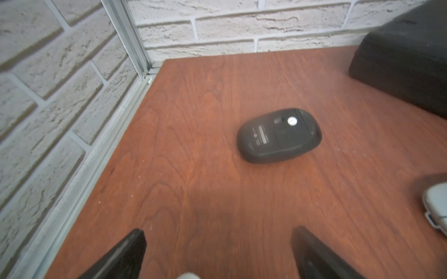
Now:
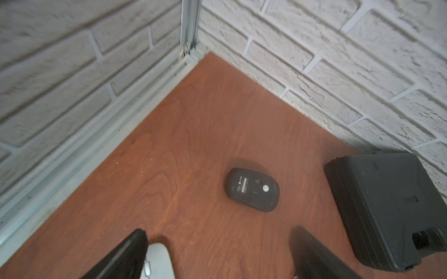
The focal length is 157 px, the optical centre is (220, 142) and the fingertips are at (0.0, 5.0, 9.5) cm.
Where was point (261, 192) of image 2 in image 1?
[289, 128]
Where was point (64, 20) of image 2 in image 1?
out of view
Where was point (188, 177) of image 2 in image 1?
[192, 171]
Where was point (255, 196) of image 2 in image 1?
[285, 138]
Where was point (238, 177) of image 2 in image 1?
[250, 130]
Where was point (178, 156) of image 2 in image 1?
[170, 156]
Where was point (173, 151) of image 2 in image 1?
[162, 154]
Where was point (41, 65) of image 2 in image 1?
out of view
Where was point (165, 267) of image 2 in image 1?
out of view
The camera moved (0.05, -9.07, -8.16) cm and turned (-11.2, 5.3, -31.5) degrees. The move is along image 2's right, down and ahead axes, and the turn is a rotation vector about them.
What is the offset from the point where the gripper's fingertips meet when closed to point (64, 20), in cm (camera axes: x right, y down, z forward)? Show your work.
Same point in image 1: out of view, so can't triangulate
Depth ≈ 17.4 cm
Right of the camera ≈ -17.3 cm
Down from the camera ≈ -12.8 cm
From the fingertips = (right, down, depth) − fingertips = (-17.3, -12.8, 17.4) − (0.0, 5.0, 9.5) = (-17.3, -17.8, 7.9) cm
Is that point where the fingertips would close? no
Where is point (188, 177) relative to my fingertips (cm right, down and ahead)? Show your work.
Same point in image 1: (192, 171)
Lens distortion: small
Corrected for the turn = (192, 171) rotated by (11.2, -5.3, 31.5) degrees = (175, 119)
Parallax in y = 119 − 177 = -58 px
Pixels from centre = 119 − 142 = -23 px
Depth = (focal length × move down − pixels from centre × move ahead) ÷ parallax = (157 × (-9.07) − (-23) × (-8.16)) ÷ (-58) = (-1423.99 − 187.68) ÷ (-58) = -1611.67 ÷ (-58) = 27.8 cm
Right of the camera ≈ -5.6 cm
Down from the camera ≈ 5.8 cm
From the fingertips = (right, down, depth) − fingertips = (-5.6, 5.8, 27.8) − (0.0, 5.0, 9.5) = (-5.6, 0.8, 18.3) cm
Is that point where the fingertips would close? no
